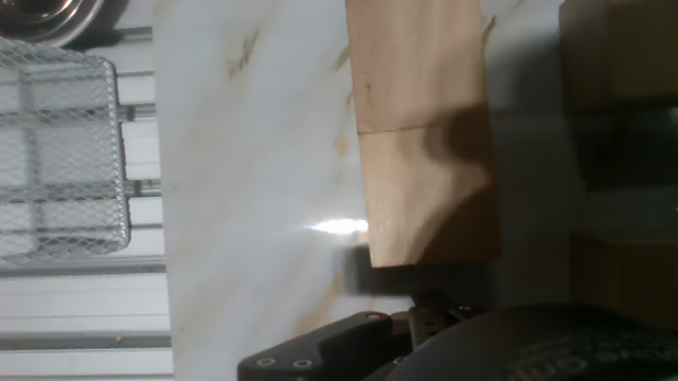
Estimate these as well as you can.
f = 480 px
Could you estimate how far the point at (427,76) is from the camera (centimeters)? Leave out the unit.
21.2
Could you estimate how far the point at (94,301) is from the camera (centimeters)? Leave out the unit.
29.0
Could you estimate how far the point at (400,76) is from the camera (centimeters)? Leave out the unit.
21.4
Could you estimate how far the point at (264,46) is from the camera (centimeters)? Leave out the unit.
27.8
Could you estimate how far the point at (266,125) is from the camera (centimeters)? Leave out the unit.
27.8
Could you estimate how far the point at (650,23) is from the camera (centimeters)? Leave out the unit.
20.3
